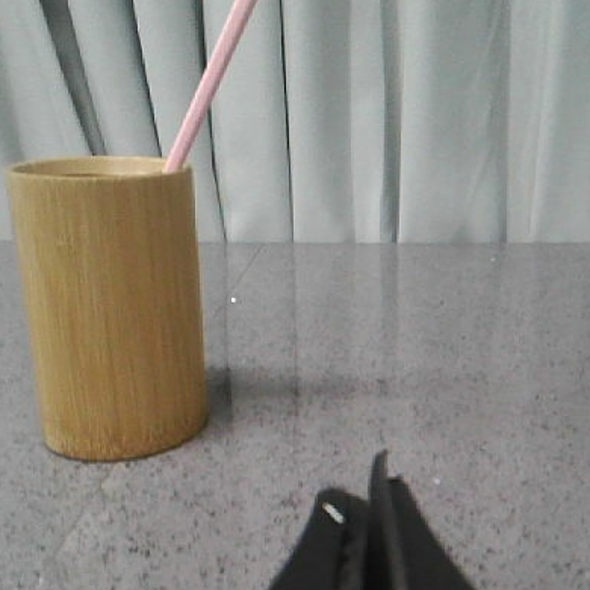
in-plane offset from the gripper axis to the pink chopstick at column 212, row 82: Left: 0.07 metres, up: 0.06 metres.
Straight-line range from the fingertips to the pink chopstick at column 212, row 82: 0.26 metres.
